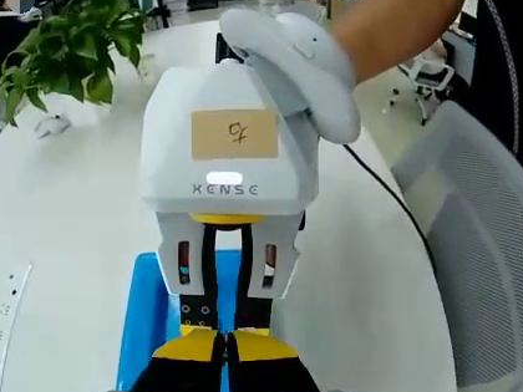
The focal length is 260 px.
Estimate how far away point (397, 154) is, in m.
1.465
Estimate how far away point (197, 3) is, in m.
4.659
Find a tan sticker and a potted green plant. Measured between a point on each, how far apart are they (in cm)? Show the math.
Tan sticker: at (222, 133), depth ~ 7.4 cm
Potted green plant: at (64, 55), depth ~ 36.7 cm
Offset in the image plane ~ 41.0 cm
Depth offset = 36.7 - 7.4 = 29.3 cm
Straight-line distance = sqrt(offset in the image plane**2 + depth offset**2) = sqrt(41.0**2 + 29.3**2) = 50.4 cm
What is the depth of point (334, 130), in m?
0.079
